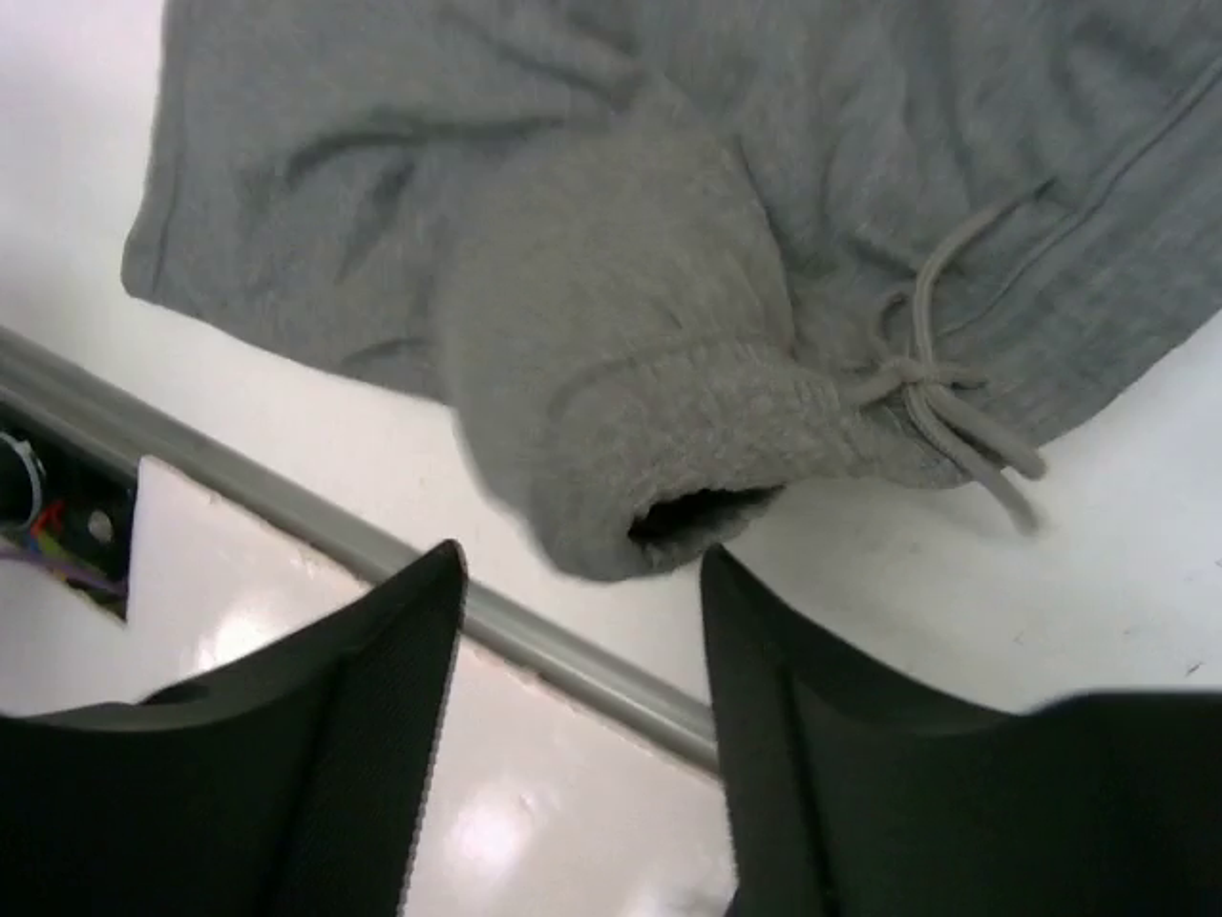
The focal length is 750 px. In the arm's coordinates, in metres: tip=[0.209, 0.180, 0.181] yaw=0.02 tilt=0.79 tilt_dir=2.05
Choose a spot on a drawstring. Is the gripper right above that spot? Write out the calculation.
Drawstring: pixel (948, 421)
Where the gripper would land: (766, 436)
Gap right in the image ≈ 0.065 m
Gap up in the image ≈ 0.015 m
Image right, in the arm's axes = (cos(yaw), sin(yaw)) = (cos(0.02), sin(0.02)) = (1.000, 0.020)
Image up, in the arm's axes = (-sin(yaw), cos(yaw)) = (-0.020, 1.000)
Move = gap right × image right + gap up × image up = 0.065 × (1.000, 0.020) + 0.015 × (-0.020, 1.000) = (0.065, 0.016) m
Target = tip + move = (0.209, 0.180) + (0.065, 0.016) = (0.274, 0.196) m
Length of the move = √(0.065² + 0.016²) = 0.067 m
Lined up (within 0.02 m)? 0.067 ≥ 0.02, so no
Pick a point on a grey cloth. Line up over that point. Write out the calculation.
Grey cloth: pixel (694, 151)
Where the gripper would land: (766, 436)
Gap right in the image ≈ -0.024 m
Gap up in the image ≈ 0.102 m
Image right, in the arm's axes = (cos(yaw), sin(yaw)) = (cos(0.02), sin(0.02)) = (1.000, 0.020)
Image up, in the arm's axes = (-sin(yaw), cos(yaw)) = (-0.020, 1.000)
Move = gap right × image right + gap up × image up = -0.024 × (1.000, 0.020) + 0.102 × (-0.020, 1.000) = (-0.026, 0.102) m
Target = tip + move = (0.209, 0.180) + (-0.026, 0.102) = (0.183, 0.282) m
Length of the move = √((-0.026)² + 0.102²) = 0.105 m
Lined up to begin with (within 0.02 m)? 0.105 ≥ 0.02, so no
